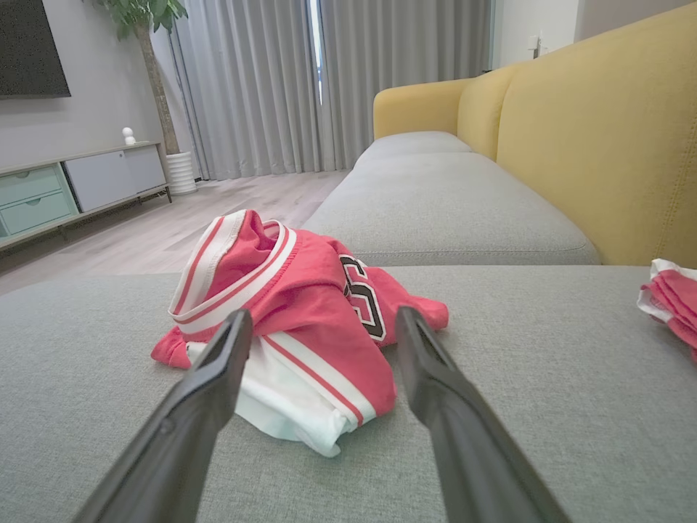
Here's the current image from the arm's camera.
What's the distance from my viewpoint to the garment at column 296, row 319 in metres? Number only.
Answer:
0.22
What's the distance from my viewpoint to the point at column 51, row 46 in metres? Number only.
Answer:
2.20
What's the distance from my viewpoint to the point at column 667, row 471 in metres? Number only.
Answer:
0.19
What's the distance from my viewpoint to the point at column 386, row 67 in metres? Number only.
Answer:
3.38
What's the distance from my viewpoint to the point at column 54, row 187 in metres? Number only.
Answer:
1.94
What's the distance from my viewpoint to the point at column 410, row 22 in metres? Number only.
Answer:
3.23
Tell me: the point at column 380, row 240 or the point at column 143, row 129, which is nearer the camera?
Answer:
point at column 380, row 240
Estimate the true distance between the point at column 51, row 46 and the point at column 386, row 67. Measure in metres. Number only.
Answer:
2.57
